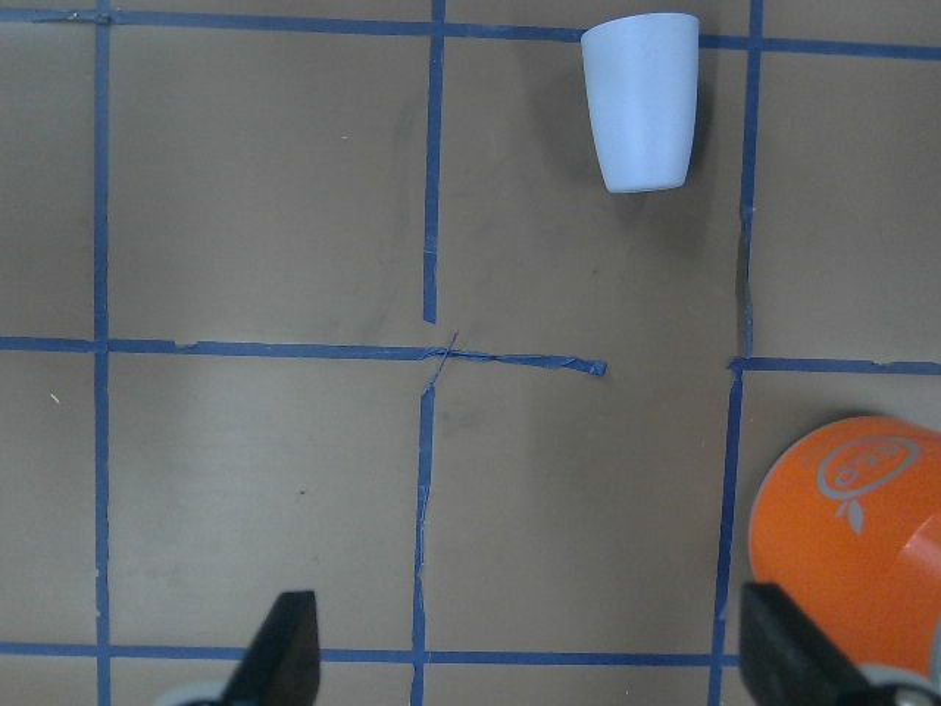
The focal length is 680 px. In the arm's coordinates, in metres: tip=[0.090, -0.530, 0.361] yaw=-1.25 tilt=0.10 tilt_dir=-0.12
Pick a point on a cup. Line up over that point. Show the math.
Cup: at (641, 58)
Where the gripper would land: (474, 424)
Gap right in the picture ~ 0.110 m
Gap up in the picture ~ 0.244 m
Picture right, in the arm's axes = (cos(yaw), sin(yaw)) = (cos(-1.25), sin(-1.25)) = (0.315, -0.949)
Picture up, in the arm's axes = (-sin(yaw), cos(yaw)) = (0.949, 0.315)
Move = gap right * picture right + gap up * picture up = 0.110 * (0.315, -0.949) + 0.244 * (0.949, 0.315) = (0.266, -0.028) m
Target = tip + move = (0.090, -0.530) + (0.266, -0.028) = (0.356, -0.558) m
Length of the move = sqrt(0.266**2 + (-0.028)**2) = 0.267 m
Already lined up (within 0.02 m)? 0.267 >= 0.02, so no
